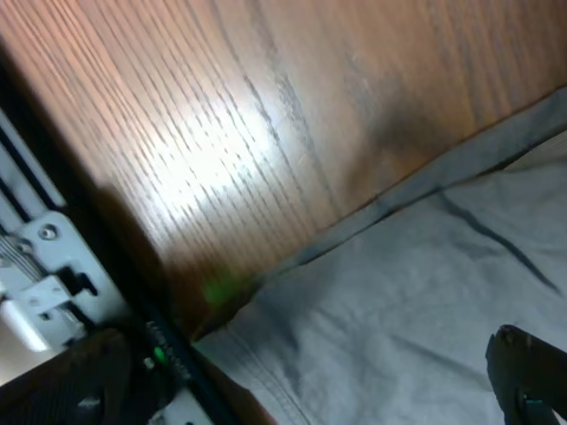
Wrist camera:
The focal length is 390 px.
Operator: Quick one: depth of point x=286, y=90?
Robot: About 19.3 centimeters.
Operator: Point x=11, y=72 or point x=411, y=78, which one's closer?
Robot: Point x=411, y=78.
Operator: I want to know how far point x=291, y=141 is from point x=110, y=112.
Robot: About 10.2 centimeters.
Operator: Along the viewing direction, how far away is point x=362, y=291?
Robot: About 21.7 centimeters.
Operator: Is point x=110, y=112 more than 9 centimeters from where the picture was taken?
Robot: Yes.
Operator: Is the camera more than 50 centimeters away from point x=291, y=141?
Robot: No.
